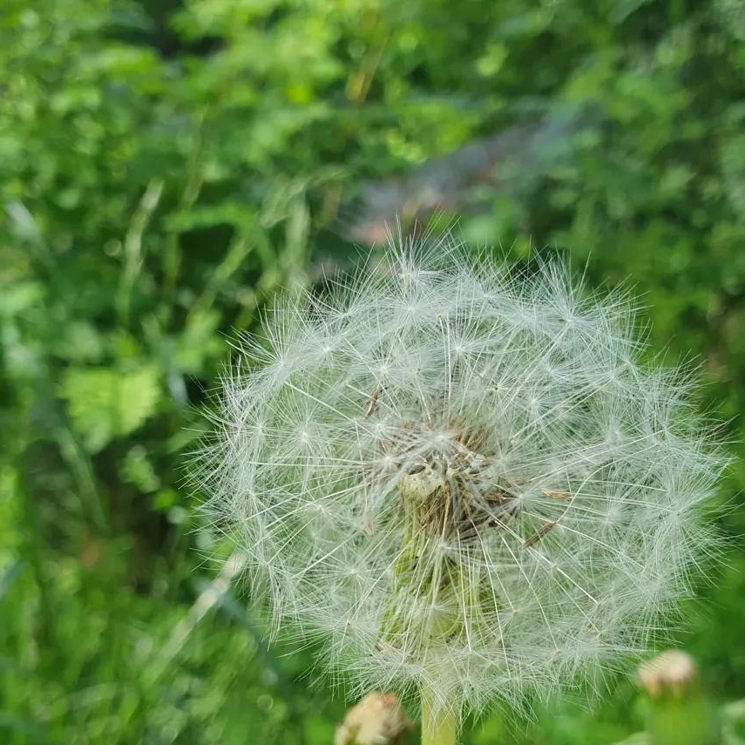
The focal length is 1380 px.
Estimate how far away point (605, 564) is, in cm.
13.8
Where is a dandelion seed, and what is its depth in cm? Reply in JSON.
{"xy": [463, 480], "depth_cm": 12.9}
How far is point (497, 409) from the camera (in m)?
0.14
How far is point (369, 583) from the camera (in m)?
0.13
